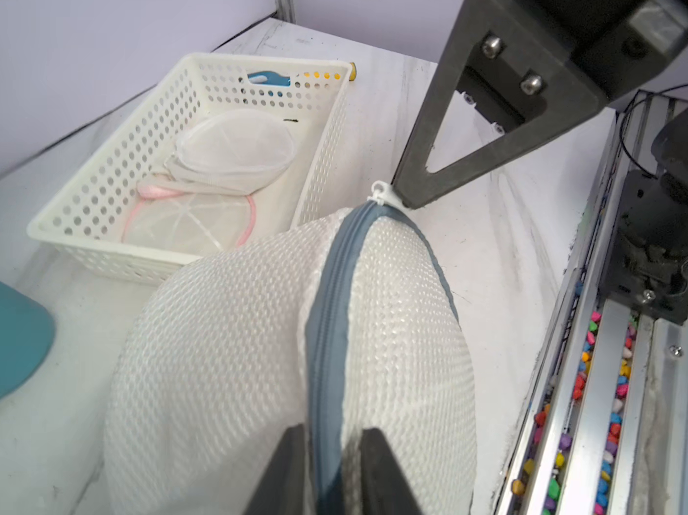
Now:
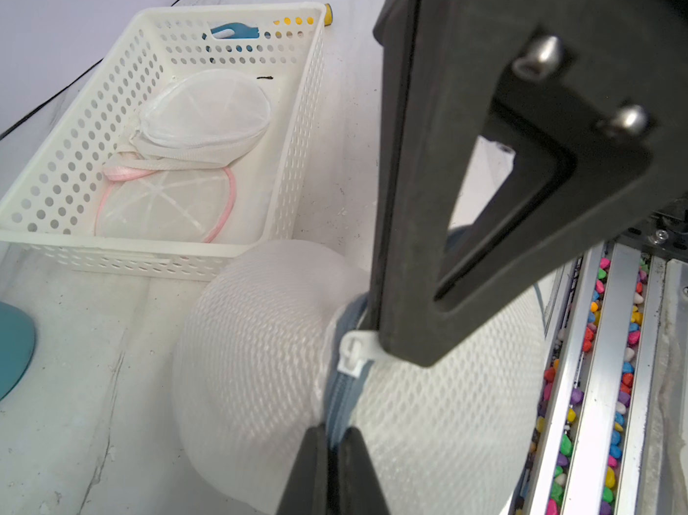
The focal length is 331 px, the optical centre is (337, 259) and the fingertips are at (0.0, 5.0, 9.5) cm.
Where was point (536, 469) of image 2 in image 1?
[523, 511]
